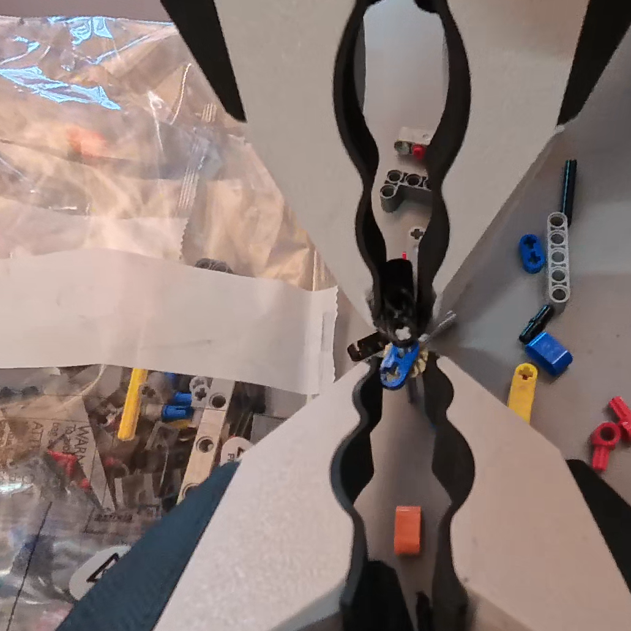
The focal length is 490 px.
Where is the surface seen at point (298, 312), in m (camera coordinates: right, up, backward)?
(-0.004, -0.002, -0.189)

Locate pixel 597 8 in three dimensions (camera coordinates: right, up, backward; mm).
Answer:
(48, 50, -88)

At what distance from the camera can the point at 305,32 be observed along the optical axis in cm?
9.8

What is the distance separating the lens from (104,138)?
24.0cm

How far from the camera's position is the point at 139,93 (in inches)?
9.23

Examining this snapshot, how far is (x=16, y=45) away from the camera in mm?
248

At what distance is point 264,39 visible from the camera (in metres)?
0.100

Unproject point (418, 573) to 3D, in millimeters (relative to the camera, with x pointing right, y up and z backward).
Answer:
(32, -82, -139)

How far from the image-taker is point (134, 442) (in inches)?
6.76

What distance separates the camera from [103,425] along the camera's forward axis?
17.4 cm

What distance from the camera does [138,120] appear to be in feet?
0.773

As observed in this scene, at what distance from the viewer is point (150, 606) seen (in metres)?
0.066
